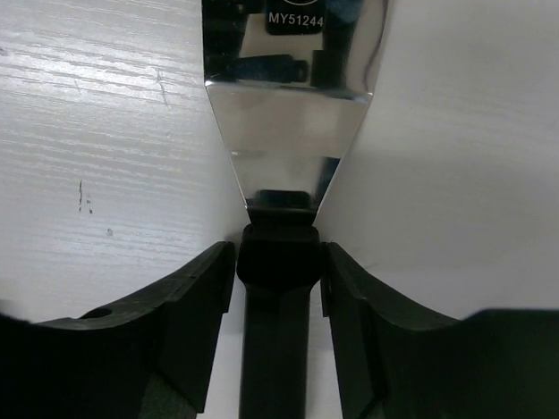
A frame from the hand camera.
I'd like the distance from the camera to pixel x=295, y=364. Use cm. 14.0
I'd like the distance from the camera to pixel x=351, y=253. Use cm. 15.2
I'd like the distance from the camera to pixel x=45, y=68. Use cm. 12.4
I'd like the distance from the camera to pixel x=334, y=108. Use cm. 12.5
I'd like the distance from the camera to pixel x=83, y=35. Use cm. 12.1
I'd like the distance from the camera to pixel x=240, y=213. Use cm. 14.5
